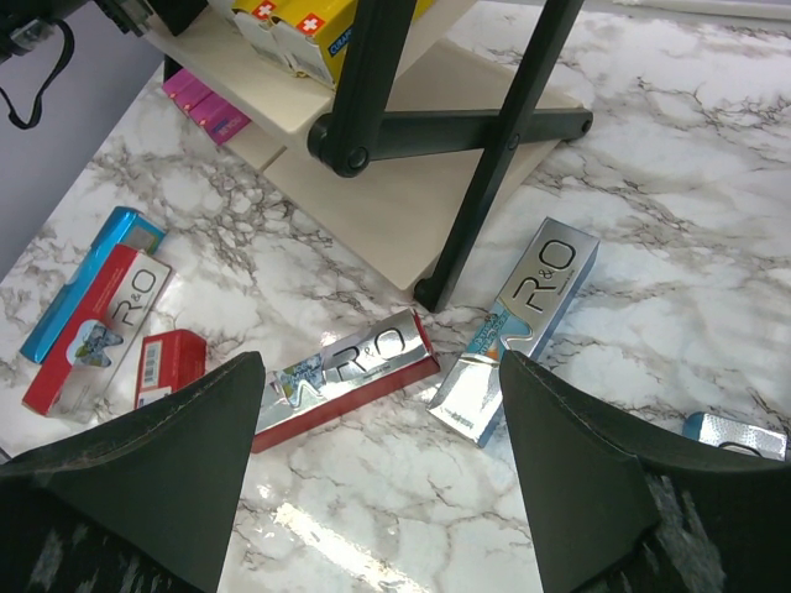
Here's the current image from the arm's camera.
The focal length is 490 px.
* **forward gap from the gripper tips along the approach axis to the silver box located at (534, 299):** 16.0 cm
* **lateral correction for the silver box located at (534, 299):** right
